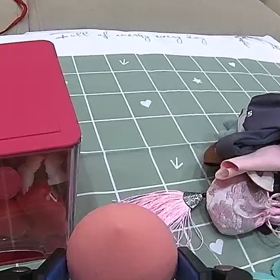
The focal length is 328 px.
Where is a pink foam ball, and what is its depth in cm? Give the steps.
Pixel: (122, 257)
Edges: (66, 257), (177, 257)
Size in pixels = 177 - 66 = 111 px
Physical size: about 4.5 cm
Depth = focal length * physical size / size in pixels = 328 * 4.5 / 111 = 13.3 cm
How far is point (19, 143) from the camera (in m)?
0.156
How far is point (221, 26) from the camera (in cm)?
64.2
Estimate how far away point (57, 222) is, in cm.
22.1
